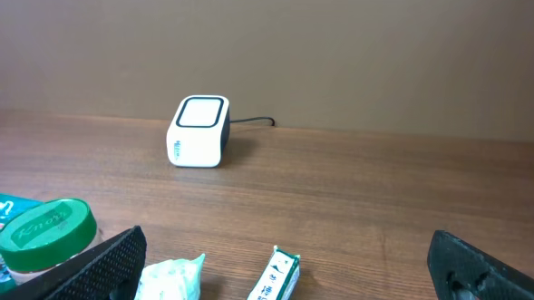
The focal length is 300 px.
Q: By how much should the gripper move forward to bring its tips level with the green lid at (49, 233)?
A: Around 11.2 centimeters to go.
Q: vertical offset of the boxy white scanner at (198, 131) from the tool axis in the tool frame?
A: It's 12.2 centimeters down in the gripper's frame.
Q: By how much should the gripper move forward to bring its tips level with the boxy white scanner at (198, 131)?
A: Around 36.6 centimeters to go.
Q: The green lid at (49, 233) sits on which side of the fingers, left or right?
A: The green lid at (49, 233)? left.
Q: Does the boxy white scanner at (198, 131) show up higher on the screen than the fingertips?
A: Yes.
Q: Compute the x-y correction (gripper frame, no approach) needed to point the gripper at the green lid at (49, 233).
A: It's 19.7 centimeters left and 10.2 centimeters down.
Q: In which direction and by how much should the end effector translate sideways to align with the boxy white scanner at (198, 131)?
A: Just about 14.8 centimeters left.
